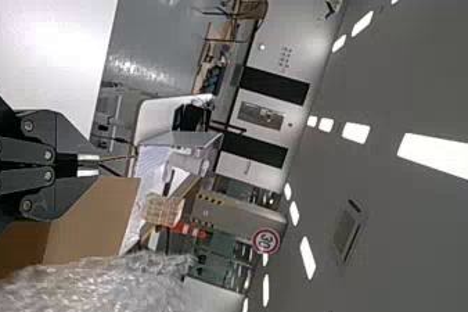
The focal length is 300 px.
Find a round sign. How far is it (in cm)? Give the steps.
Position in the image: (266, 237)
Edge pixels: (252, 241), (280, 241)
Size in pixels = 280 - 252 = 28 px
True size ≈ 46.0 cm
Distance from the camera = focal length × true size / size in pixels = 300 × 46.0 / 28 = 492.9 cm
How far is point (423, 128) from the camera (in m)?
3.138
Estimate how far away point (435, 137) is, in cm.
281.5
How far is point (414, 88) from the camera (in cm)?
359.2
